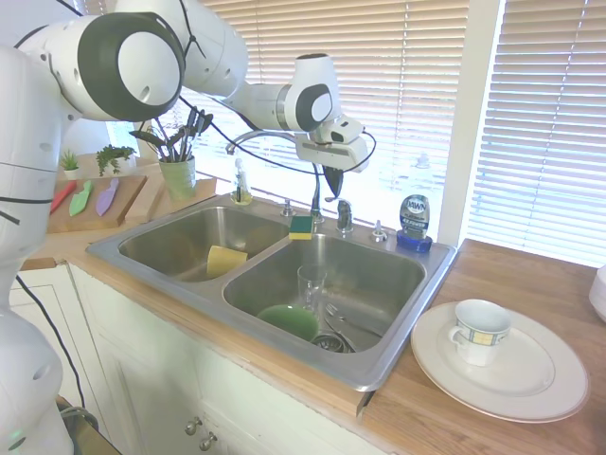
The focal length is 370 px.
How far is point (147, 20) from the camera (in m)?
0.361
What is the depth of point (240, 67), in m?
0.524
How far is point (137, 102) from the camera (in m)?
0.364
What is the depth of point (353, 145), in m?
0.790
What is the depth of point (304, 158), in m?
0.927
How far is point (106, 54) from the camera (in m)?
0.333
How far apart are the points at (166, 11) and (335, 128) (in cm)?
43.3
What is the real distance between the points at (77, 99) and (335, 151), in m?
0.555
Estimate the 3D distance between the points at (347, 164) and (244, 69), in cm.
35.9
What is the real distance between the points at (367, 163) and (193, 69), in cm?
45.4
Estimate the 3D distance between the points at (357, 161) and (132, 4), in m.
0.507
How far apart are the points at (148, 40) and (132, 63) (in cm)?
3.0
